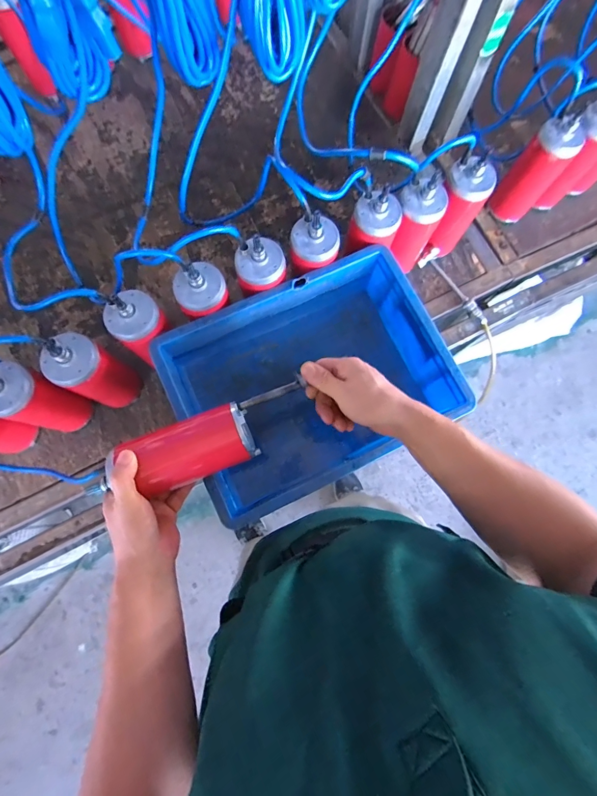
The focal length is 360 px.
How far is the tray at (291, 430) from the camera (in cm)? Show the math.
Edge pixels: (204, 482), (448, 352)
Real size ≈ 45.9 cm
Size in the image = √((448 − 204)² + (482 − 352)²) = 276 px
Distance = focal length × real size / size in the image = 360 × 45.9 / 276 = 59.9 cm
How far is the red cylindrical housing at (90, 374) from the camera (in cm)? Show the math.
Edge pixels: (40, 350), (140, 392)
Real size ≈ 17.2 cm
Size in the image = √((140 − 40)² + (392 − 350)²) = 108 px
Distance = focal length × real size / size in the image = 360 × 17.2 / 108 = 57.3 cm
